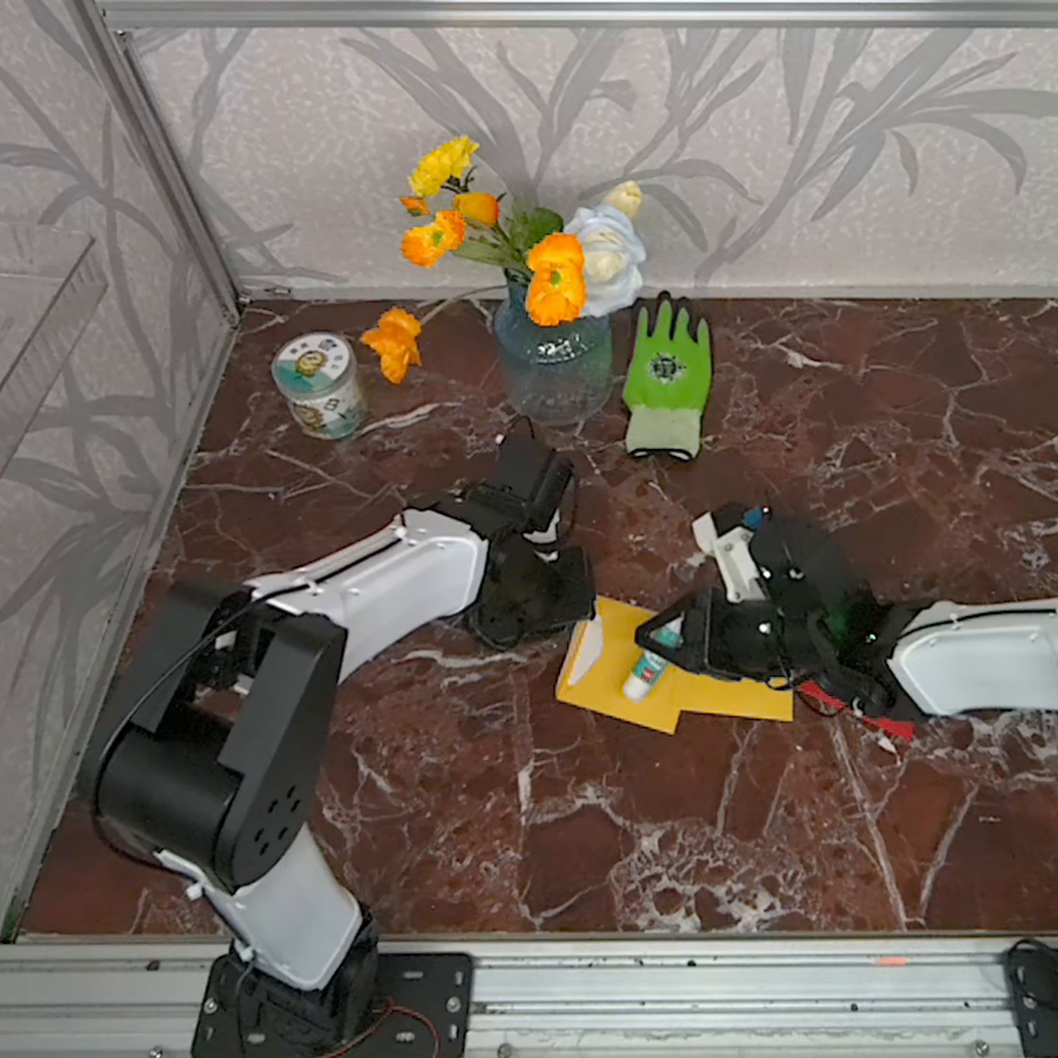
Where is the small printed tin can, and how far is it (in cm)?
(322, 385), 105.0 cm
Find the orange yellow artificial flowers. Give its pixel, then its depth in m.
(589, 263), 0.797 m
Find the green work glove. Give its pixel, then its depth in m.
(666, 385), 1.135 m
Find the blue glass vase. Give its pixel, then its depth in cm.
(532, 353), 102.9 cm
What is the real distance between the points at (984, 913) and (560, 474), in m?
0.49
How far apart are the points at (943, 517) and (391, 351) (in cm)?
57.9
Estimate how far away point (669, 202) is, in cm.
117.5
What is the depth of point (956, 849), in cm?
82.8
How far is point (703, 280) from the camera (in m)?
1.27
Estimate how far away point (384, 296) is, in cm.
124.7
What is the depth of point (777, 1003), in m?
0.77
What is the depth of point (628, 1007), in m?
0.77
